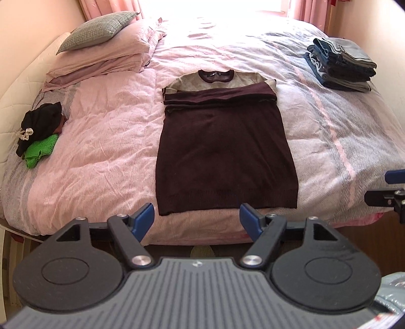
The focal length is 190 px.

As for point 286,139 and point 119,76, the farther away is point 119,76.
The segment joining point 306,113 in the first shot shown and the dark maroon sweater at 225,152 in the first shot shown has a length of 327 millimeters.
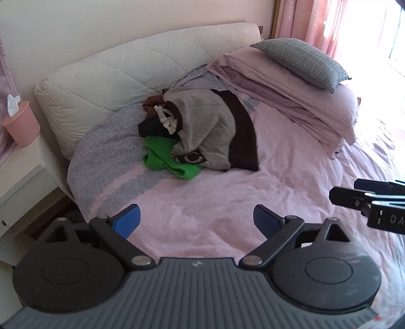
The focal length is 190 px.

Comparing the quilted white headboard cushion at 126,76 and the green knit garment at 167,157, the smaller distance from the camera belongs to the green knit garment.
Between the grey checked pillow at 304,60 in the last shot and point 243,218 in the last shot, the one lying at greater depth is the grey checked pillow at 304,60 in the last shot.
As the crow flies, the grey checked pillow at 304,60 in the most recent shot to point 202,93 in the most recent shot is 469 millimeters.
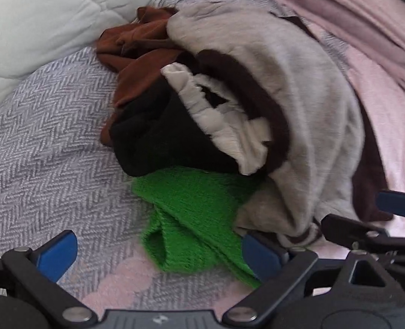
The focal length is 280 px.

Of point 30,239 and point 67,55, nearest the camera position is point 30,239.
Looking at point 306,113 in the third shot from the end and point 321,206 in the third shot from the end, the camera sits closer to point 321,206 in the third shot from the end.
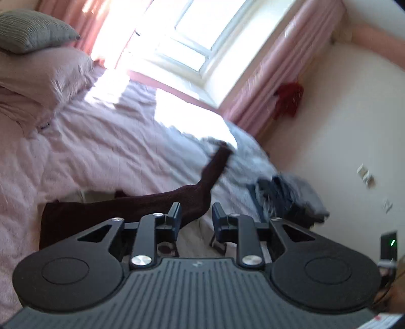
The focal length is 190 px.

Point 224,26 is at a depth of 1921 millimeters.
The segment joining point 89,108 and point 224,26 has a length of 2145 millimeters.
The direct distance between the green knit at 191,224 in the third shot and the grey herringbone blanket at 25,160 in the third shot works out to 206 millimeters.
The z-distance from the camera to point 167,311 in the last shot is 40 millimeters.
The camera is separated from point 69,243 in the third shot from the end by 62 millimeters.
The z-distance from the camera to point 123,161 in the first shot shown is 528 millimeters.
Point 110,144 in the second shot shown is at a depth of 596 millimeters.
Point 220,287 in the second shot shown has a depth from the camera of 50 millimeters.
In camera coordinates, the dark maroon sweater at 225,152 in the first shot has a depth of 492 millimeters.
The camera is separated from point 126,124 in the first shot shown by 619 millimeters.
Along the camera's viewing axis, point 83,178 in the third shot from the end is 525 millimeters out.
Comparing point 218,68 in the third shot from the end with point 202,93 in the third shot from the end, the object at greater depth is point 218,68 in the third shot from the end.
